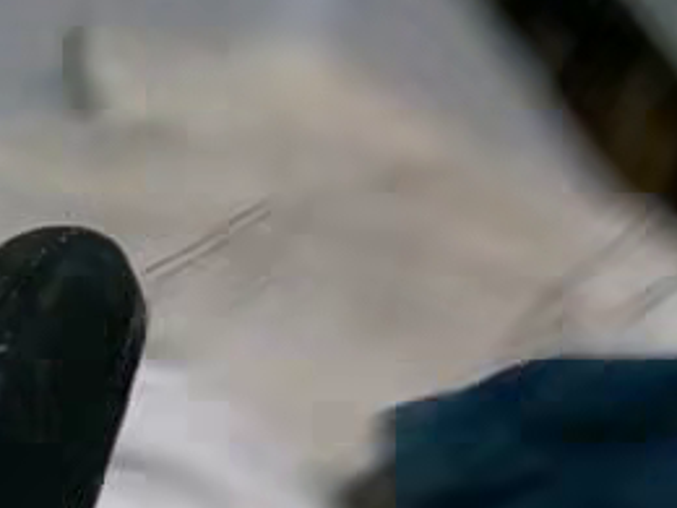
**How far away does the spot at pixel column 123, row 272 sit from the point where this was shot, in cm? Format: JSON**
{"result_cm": 9.9}

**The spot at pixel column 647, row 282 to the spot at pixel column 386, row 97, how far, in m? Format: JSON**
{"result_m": 0.278}

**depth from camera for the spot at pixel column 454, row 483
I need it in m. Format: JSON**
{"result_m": 0.301}

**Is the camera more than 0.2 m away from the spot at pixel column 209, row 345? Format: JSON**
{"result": true}

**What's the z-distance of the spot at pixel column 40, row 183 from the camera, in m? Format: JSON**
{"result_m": 0.446}

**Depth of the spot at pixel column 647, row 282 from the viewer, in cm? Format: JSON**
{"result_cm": 59.5}

